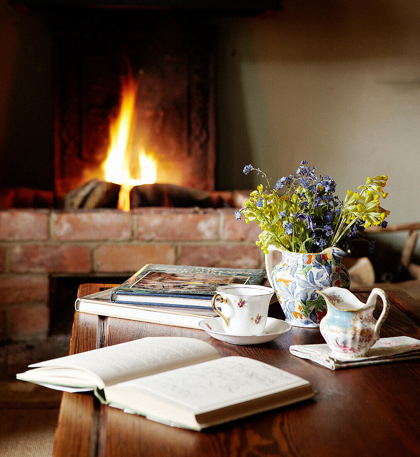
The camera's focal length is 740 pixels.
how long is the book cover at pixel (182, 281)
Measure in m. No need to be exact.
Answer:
approx. 0.27m
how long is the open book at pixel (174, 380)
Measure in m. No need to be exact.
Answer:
approx. 0.36m
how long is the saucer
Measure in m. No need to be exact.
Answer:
approx. 0.13m
